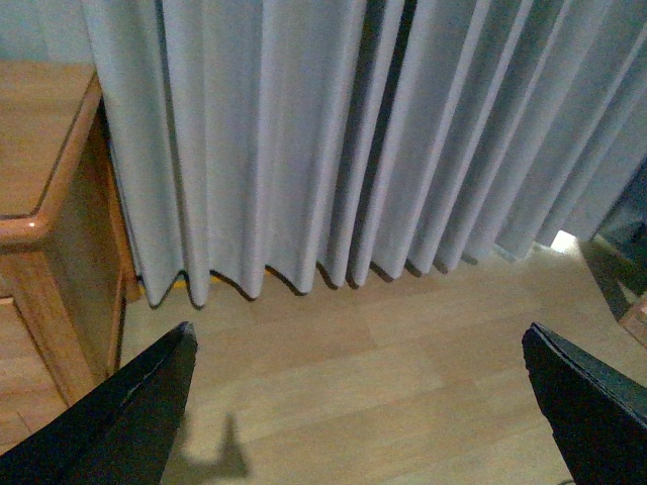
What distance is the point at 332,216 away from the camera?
903 mm

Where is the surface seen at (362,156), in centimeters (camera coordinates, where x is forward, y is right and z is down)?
(78.4, 7.5, -17.8)

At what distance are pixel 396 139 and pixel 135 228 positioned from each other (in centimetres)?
51.7

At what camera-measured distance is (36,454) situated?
6.1 centimetres

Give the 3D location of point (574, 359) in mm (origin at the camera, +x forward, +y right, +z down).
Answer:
(84, 53, 23)

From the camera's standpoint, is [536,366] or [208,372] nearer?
[536,366]

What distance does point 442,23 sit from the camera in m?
0.689

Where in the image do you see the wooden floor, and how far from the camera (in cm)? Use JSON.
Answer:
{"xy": [404, 344], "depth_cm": 90.4}

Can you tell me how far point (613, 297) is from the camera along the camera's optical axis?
3.653 ft

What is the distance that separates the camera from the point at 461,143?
85.7cm

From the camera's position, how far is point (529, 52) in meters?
0.766

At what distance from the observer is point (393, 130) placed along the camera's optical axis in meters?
0.764

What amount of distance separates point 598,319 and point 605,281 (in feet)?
0.611

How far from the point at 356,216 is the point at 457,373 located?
40.7 cm

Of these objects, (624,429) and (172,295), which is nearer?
(624,429)

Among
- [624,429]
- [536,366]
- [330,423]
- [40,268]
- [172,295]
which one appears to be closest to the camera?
[624,429]

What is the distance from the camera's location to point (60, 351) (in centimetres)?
44.5

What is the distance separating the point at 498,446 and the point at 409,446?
171 millimetres
